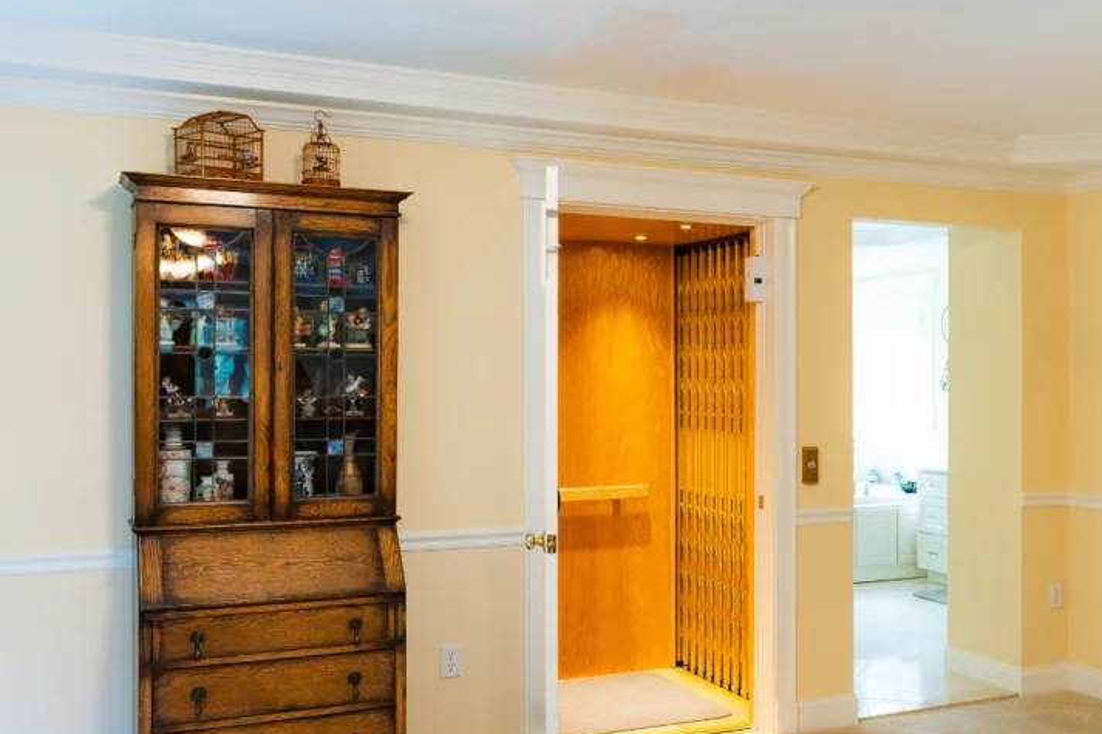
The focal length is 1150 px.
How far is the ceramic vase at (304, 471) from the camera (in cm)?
367.4
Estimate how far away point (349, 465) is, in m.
3.732
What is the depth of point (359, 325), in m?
3.734
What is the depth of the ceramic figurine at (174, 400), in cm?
351.3
